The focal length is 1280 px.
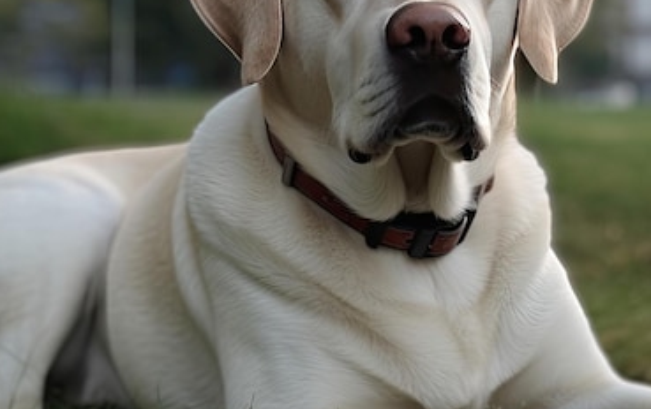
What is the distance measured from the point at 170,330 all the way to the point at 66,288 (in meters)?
0.47

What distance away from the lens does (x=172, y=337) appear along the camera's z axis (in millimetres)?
3361

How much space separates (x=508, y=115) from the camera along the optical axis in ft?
9.70

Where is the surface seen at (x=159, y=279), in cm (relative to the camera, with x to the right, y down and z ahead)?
(-44, 20, 342)

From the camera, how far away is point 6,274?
3671mm

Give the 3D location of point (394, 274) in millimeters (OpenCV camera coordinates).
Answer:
(154, 156, 2881)

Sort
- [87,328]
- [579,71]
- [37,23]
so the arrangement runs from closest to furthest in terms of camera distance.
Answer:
1. [87,328]
2. [37,23]
3. [579,71]

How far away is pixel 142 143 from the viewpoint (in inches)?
388

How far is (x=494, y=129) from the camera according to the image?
2907 mm

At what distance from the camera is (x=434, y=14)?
7.83 feet

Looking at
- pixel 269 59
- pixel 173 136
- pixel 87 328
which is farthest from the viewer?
pixel 173 136

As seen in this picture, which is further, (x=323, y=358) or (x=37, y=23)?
(x=37, y=23)

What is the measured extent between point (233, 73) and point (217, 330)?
43.1 metres

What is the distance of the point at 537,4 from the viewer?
9.35ft

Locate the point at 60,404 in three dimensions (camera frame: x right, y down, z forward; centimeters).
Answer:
(-77, 58, 375)

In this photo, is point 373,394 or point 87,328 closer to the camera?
point 373,394

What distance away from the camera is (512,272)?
2.98m

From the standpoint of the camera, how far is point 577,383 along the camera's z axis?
3055mm

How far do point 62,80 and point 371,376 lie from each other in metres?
59.6

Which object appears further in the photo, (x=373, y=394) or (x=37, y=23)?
(x=37, y=23)

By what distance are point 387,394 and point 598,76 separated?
76624mm

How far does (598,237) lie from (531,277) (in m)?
4.16

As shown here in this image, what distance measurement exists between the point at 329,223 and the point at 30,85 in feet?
29.0
